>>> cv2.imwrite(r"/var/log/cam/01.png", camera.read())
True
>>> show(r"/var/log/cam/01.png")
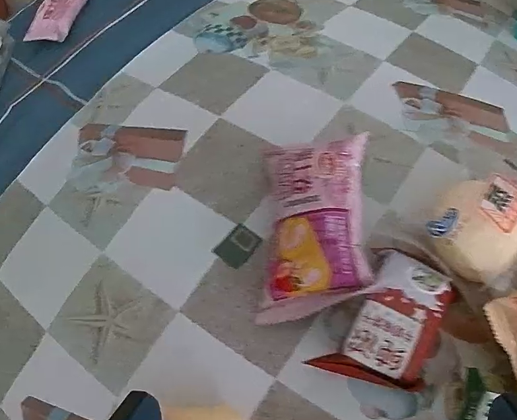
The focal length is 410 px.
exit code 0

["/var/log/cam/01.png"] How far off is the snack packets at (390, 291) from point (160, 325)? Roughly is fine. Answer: about 13 centimetres
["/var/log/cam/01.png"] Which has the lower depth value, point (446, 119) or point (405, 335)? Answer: point (405, 335)
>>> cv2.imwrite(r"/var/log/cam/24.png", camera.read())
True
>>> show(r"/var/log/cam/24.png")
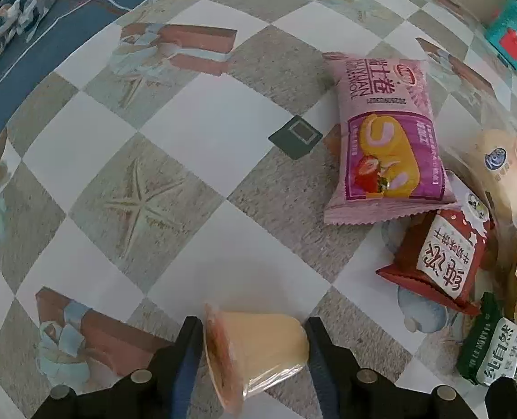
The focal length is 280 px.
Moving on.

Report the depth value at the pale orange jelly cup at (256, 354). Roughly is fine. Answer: about 8 centimetres
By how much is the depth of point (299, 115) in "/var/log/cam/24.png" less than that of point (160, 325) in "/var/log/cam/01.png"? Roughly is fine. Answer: 7 centimetres
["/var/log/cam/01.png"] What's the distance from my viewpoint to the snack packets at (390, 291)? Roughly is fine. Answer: about 19 centimetres
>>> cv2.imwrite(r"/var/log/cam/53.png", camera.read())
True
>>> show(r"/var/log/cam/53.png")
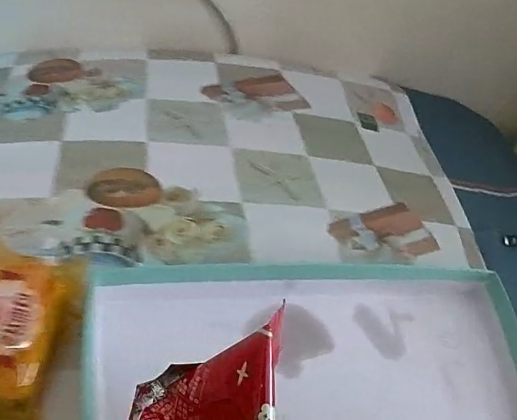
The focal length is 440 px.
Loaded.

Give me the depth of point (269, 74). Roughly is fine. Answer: about 43 centimetres
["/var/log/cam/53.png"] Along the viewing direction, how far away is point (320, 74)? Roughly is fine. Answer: about 46 centimetres
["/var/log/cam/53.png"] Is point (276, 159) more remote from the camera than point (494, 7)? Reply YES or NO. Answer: NO
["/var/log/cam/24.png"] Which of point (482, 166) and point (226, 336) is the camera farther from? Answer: point (482, 166)
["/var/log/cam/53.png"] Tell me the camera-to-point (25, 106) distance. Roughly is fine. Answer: about 33 centimetres
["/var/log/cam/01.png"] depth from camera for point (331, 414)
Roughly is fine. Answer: about 18 centimetres
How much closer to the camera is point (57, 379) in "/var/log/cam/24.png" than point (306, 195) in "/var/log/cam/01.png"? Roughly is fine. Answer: 10 centimetres
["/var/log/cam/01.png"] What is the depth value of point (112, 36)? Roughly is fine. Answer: about 35 centimetres
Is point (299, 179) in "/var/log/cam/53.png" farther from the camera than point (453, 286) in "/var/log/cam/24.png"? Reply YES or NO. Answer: YES
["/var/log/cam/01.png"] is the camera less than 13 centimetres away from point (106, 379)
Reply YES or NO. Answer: NO
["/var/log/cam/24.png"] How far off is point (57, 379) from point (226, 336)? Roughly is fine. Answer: about 11 centimetres
